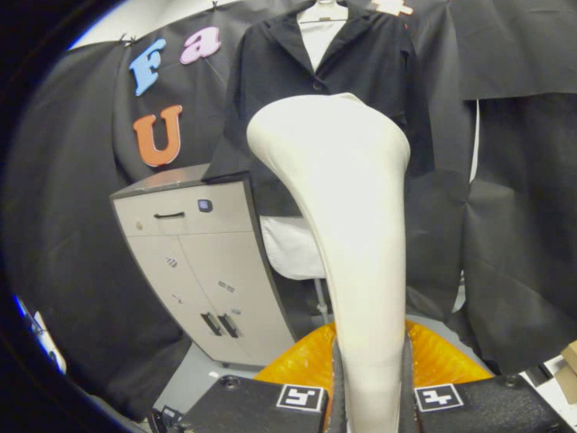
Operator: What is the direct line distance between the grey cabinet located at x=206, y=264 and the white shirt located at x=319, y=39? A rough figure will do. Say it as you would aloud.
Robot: thirty inches
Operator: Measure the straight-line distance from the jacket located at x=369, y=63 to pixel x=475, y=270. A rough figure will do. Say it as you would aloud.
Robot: forty-four inches
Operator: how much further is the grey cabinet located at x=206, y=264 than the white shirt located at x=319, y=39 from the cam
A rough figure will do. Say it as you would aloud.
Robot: eleven inches
